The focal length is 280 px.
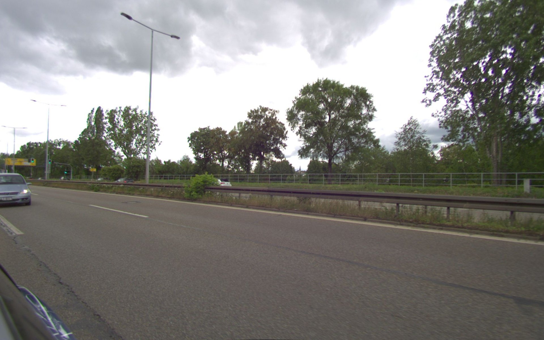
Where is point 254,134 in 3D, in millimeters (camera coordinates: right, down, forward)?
(-2060, -5000, 42144)

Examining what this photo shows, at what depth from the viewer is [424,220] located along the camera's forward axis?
753cm

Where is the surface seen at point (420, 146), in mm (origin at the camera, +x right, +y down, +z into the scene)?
(17458, -2559, 32214)

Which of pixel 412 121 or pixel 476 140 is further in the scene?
pixel 412 121

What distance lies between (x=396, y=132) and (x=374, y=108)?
4.13 metres

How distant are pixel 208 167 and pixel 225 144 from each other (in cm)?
1186

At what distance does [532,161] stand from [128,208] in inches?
1435

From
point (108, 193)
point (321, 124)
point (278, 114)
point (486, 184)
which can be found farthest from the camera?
point (278, 114)

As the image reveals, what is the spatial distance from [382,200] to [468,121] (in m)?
26.6

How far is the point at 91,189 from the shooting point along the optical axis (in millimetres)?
25154

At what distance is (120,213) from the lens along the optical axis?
10.5 m

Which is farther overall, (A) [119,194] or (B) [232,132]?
(B) [232,132]

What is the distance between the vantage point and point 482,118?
29.1 meters

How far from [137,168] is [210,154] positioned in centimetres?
1784

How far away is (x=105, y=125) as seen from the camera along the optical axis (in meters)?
68.7

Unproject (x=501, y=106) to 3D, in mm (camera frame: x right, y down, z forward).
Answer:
(19769, -5124, 23952)

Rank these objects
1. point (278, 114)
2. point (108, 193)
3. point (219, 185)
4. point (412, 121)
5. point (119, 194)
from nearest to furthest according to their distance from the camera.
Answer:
point (219, 185) < point (119, 194) < point (108, 193) < point (412, 121) < point (278, 114)

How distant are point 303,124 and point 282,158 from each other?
9420 mm

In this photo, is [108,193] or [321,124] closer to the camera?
[108,193]

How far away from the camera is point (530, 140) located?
25620mm

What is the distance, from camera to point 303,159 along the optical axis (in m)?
42.3

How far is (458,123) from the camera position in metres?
29.6

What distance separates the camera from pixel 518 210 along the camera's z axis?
663 cm
